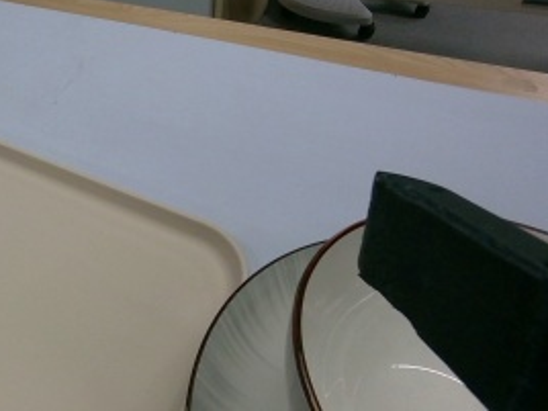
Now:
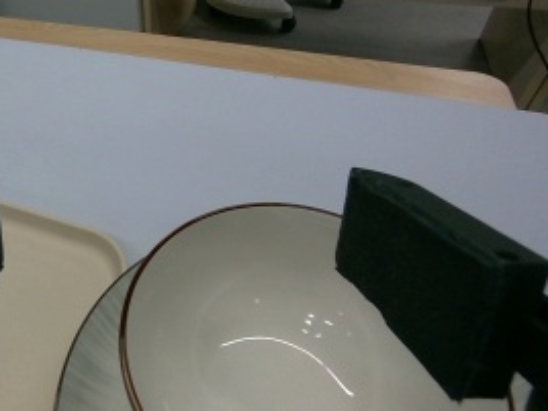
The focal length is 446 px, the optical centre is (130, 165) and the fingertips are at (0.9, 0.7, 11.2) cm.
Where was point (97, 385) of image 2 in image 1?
[228, 401]
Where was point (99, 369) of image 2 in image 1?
[229, 384]
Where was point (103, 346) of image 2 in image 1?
[232, 358]
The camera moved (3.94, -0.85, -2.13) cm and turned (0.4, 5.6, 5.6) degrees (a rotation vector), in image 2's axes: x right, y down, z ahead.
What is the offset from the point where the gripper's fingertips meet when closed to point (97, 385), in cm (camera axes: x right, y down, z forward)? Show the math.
In image 1: (228, 401)
Lens distortion: small
With the camera's turn undone = (228, 401) rotated by (-0.4, -5.6, -5.6) degrees = (206, 392)
Shift in x = 206 − 97 = 109 px
Pixels from centre = 206 − 130 = 76 px
Depth = (focal length × move right − pixels from centre × move ahead) ÷ shift = (446 × 3.94 − 76 × (-2.13)) ÷ 109 = (1757.24 − (-161.88)) ÷ 109 = 1919.12 ÷ 109 = 17.6 cm
Right of the camera = (x − centre x) × depth ÷ focal length = (97 − 130) × 17.6 ÷ 446 = -1.3 cm
Down from the camera = (y − centre y) × depth ÷ focal length = (385 − 165) × 17.6 ÷ 446 = 8.7 cm
From the fingertips = (right, down, depth) − fingertips = (-1.3, 8.7, 17.6) − (0.9, 0.7, 11.2) = (-2.2, 8.0, 6.4) cm
Between the fingers? no
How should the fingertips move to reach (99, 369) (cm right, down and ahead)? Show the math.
In image 1: (229, 384)
Lens distortion: small
With the camera's turn undone = (229, 384) rotated by (-0.4, -5.6, -5.6) degrees = (205, 375)
Shift in x = 205 − 99 = 106 px
Pixels from centre = 205 − 130 = 75 px
Depth = (focal length × move right − pixels from centre × move ahead) ÷ shift = (446 × 3.94 − 75 × (-2.13)) ÷ 106 = (1757.24 − (-159.75)) ÷ 106 = 1916.99 ÷ 106 = 18.1 cm
Right of the camera = (x − centre x) × depth ÷ focal length = (99 − 130) × 18.1 ÷ 446 = -1.3 cm
Down from the camera = (y − centre y) × depth ÷ focal length = (369 − 165) × 18.1 ÷ 446 = 8.3 cm
From the fingertips = (right, down, depth) − fingertips = (-1.3, 8.3, 18.1) − (0.9, 0.7, 11.2) = (-2.2, 7.6, 6.9) cm
Between the fingers? no
